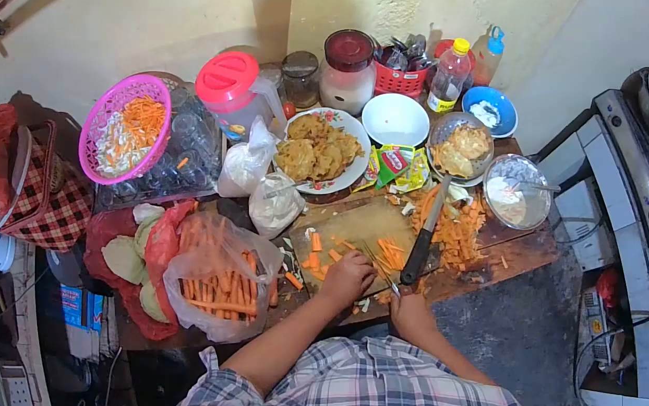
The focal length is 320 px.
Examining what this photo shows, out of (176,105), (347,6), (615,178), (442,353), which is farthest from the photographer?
(615,178)

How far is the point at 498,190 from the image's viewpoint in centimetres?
68.5

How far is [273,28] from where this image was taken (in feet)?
2.094

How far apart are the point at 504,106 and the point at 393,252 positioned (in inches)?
18.94

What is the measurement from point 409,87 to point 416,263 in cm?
45.6

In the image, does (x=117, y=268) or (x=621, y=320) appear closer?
(x=117, y=268)

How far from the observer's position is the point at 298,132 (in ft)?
2.291

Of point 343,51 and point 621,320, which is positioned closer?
point 343,51

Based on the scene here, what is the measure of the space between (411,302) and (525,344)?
1.269 metres

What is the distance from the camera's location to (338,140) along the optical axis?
69.4 centimetres

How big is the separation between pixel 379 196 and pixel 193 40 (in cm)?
54.9

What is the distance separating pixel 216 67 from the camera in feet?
1.848

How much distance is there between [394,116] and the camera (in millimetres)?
769

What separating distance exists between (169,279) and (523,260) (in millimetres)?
753

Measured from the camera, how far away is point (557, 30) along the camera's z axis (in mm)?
665

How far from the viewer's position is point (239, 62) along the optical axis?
56.2cm

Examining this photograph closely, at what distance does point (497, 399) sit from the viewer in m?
0.237

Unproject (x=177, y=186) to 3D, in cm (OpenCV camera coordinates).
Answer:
(-37.2, -4.0, 75.4)

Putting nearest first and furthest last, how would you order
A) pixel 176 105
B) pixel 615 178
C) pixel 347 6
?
pixel 347 6, pixel 176 105, pixel 615 178

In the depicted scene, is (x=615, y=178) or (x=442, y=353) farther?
(x=615, y=178)

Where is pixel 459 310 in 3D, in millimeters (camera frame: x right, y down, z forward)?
(628, 513, 1366)

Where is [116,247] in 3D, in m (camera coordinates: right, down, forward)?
(-0.486, 0.104, 0.628)

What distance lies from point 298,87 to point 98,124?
525mm
